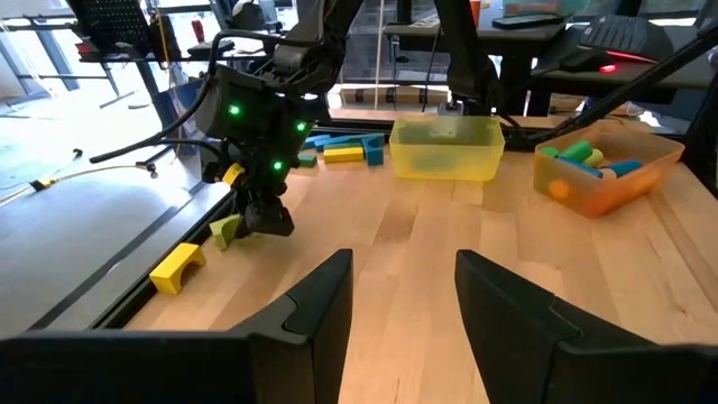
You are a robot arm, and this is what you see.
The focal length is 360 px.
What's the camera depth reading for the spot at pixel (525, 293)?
7.5 cm
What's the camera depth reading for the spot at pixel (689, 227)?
47.6 cm
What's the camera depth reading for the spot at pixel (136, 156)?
283.2 cm
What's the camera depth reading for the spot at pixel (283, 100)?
41.0 cm
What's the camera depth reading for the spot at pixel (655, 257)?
43.5 cm
